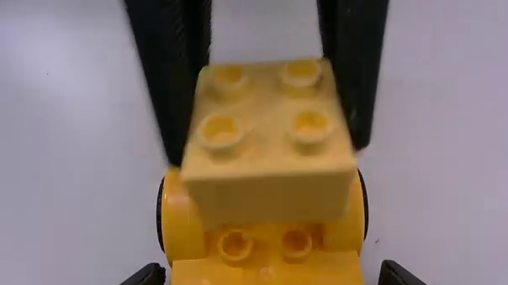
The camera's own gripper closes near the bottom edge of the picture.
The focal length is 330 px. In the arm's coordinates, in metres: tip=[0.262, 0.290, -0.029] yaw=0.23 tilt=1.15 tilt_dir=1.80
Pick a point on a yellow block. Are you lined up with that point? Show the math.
Yellow block: at (270, 156)
Going straight down, the gripper lands at: (272, 281)
Gap right in the image ≈ -0.001 m
Gap up in the image ≈ 0.007 m
Image right, in the arm's axes = (cos(yaw), sin(yaw)) = (cos(0.23), sin(0.23)) = (0.974, 0.228)
Image up, in the arm's axes = (-sin(yaw), cos(yaw)) = (-0.228, 0.974)
Move = gap right × image right + gap up × image up = -0.001 × (0.974, 0.228) + 0.007 × (-0.228, 0.974) = (-0.003, 0.007) m
Target = tip + move = (0.262, 0.290) + (-0.003, 0.007) = (0.259, 0.297) m
Length of the move = √((-0.003)² + 0.007²) = 0.008 m
Lined up (within 0.02 m)? 0.008 < 0.02, so yes
